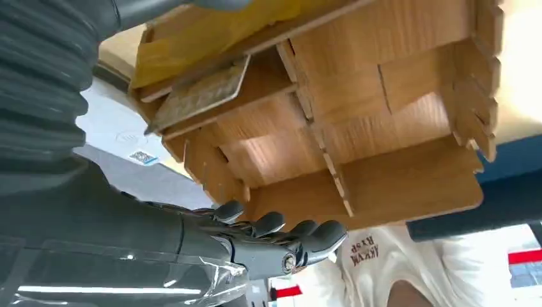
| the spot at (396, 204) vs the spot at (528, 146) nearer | the spot at (396, 204) |
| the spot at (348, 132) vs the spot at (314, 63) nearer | the spot at (314, 63) |
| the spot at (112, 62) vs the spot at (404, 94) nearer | the spot at (404, 94) |
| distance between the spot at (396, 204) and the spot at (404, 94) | 9.0 centimetres |
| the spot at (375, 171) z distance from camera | 24.9 centimetres |
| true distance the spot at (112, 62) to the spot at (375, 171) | 25.0 centimetres |
